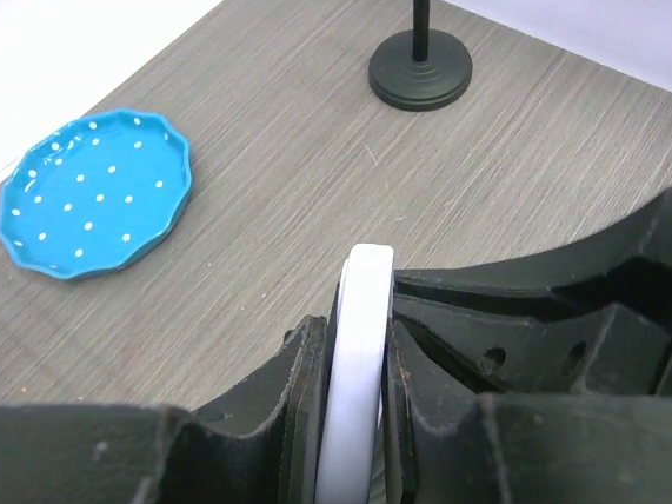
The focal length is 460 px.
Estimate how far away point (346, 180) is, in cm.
45.5
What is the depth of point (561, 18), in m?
0.523
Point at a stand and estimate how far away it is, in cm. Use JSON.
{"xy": [421, 66], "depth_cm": 48.7}
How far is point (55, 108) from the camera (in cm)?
53.6
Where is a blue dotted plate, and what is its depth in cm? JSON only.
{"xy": [97, 194], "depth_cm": 46.3}
